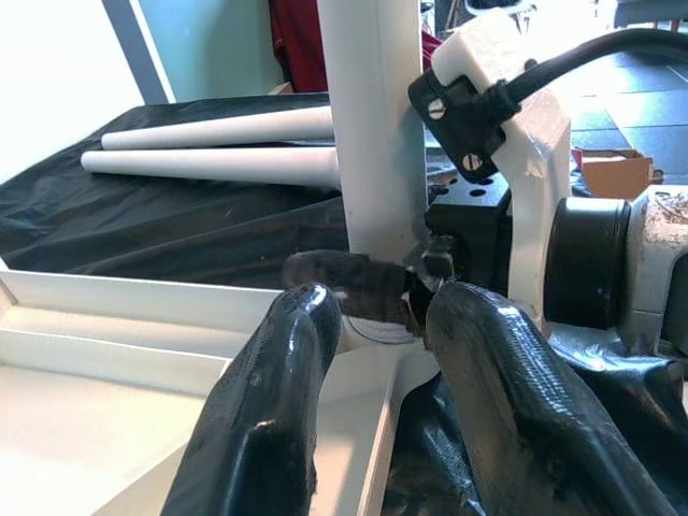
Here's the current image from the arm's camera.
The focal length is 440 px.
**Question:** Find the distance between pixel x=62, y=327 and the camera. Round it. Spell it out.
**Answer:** eleven inches

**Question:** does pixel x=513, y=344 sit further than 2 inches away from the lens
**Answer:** yes

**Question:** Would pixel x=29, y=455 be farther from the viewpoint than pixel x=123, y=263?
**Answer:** no

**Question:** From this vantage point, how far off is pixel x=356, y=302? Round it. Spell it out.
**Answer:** six inches

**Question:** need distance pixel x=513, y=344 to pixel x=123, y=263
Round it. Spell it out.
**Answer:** thirteen inches

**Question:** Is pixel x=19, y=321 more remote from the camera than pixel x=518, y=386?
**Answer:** yes

